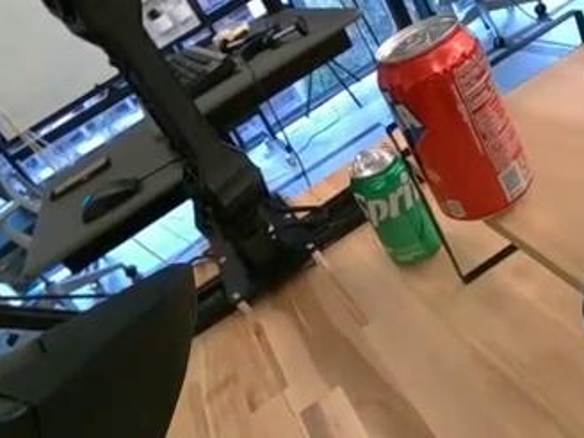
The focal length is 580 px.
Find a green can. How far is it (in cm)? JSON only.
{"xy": [385, 191], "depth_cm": 56.1}
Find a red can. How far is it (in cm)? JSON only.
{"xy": [437, 75], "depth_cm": 32.1}
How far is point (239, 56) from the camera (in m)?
1.183
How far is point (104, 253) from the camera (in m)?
1.043
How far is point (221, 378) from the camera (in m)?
0.617
